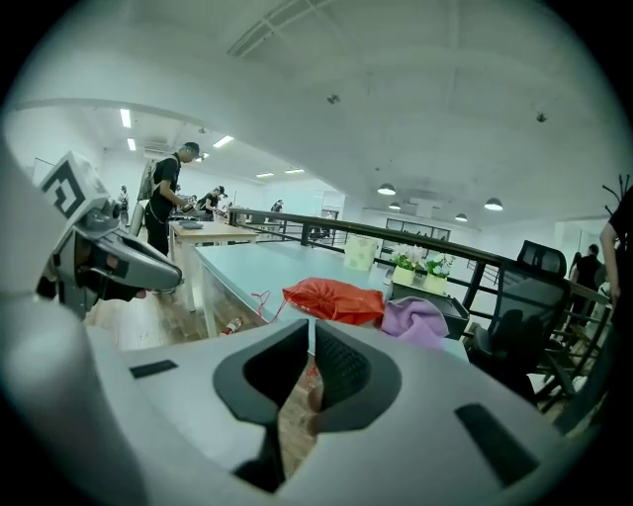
<question>Let me check the distance from the bag located at (x=335, y=299) to the spot at pixel (x=208, y=233).</question>
<answer>From the bag located at (x=335, y=299) to the spot at pixel (x=208, y=233) it is 133.6 centimetres.</answer>
<question>For this image, determine the depth of the spot at pixel (x=444, y=180).</question>
<answer>The range from the camera to the spot at pixel (x=444, y=180) is 365.8 centimetres.</answer>
<question>Tell me the distance from the viewpoint to the bag located at (x=335, y=299).</question>
<answer>The photo places the bag located at (x=335, y=299) at a depth of 31.6 centimetres.</answer>
<question>I'd like the distance from the camera to the spot at pixel (x=270, y=264).</question>
<answer>The depth at the spot at pixel (x=270, y=264) is 68.5 centimetres.</answer>
<question>How far is the spot at pixel (x=401, y=126) from where the picture was taken?</question>
<answer>The depth at the spot at pixel (x=401, y=126) is 244.8 centimetres.</answer>
<question>Depth to the spot at pixel (x=347, y=189), please.</question>
<answer>The spot at pixel (x=347, y=189) is at a depth of 470.1 centimetres.</answer>
<question>Camera distance of the spot at pixel (x=275, y=263)?</question>
<answer>In camera coordinates, the spot at pixel (x=275, y=263) has a depth of 71.3 centimetres.</answer>
<question>Estimate depth: the spot at pixel (x=208, y=233).</question>
<answer>Relative to the camera, the spot at pixel (x=208, y=233) sits at a depth of 116.4 centimetres.</answer>
